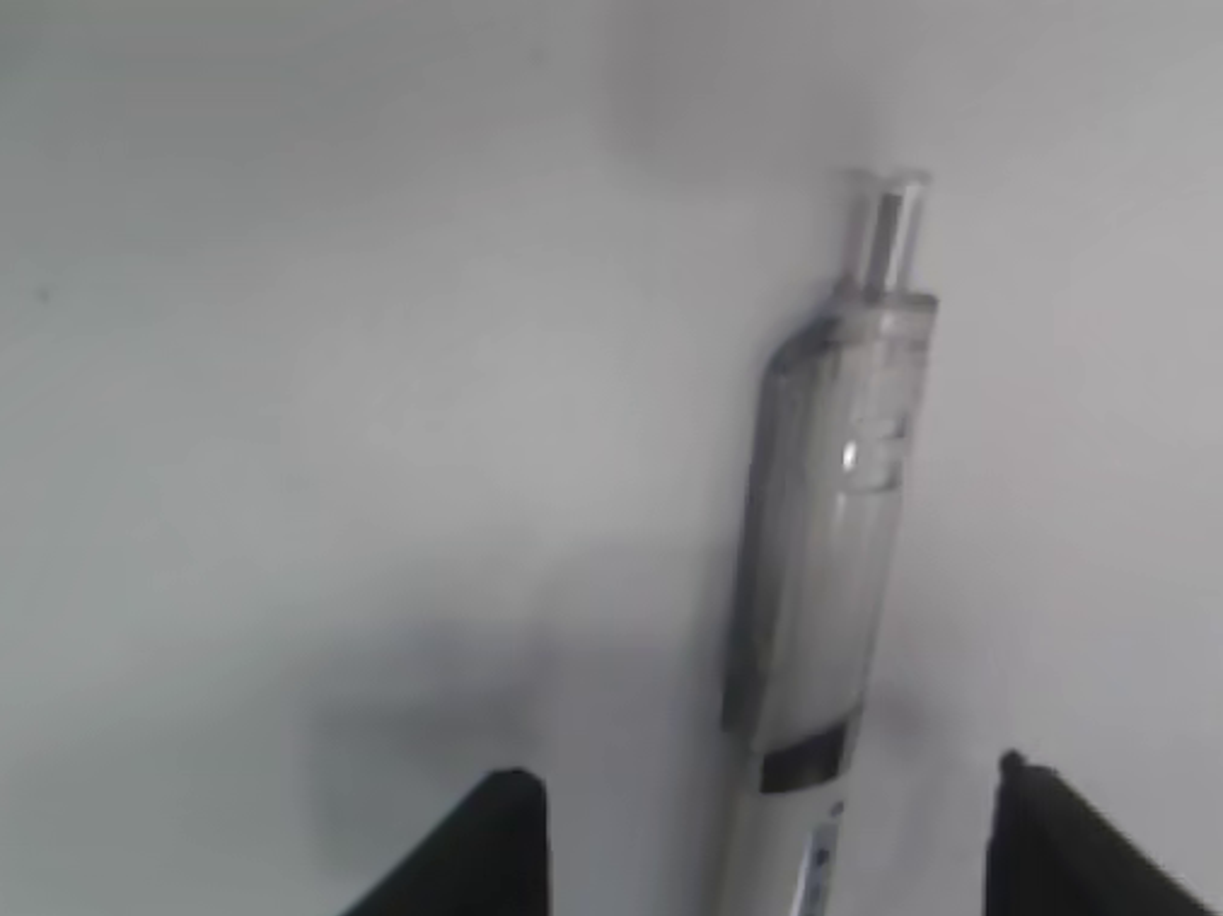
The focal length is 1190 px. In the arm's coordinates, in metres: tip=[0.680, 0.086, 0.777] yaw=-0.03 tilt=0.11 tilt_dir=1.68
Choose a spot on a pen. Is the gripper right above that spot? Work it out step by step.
Pen: at (825, 656)
Where the gripper would land: (767, 842)
Gap right in the picture ≈ 0.005 m
Gap up in the picture ≈ 0.020 m
Picture right, in the arm's axes = (cos(yaw), sin(yaw)) = (cos(-0.03), sin(-0.03)) = (1.000, -0.030)
Picture up, in the arm's axes = (-sin(yaw), cos(yaw)) = (0.030, 1.000)
Move = gap right × picture right + gap up × picture up = 0.005 × (1.000, -0.030) + 0.020 × (0.030, 1.000) = (0.006, 0.020) m
Goal = tip + move = (0.680, 0.086) + (0.006, 0.020) = (0.686, 0.106) m
Distance to move = √(0.006² + 0.020²) = 0.021 m
Lined up (within 0.02 m)? 0.021 ≥ 0.02, so no
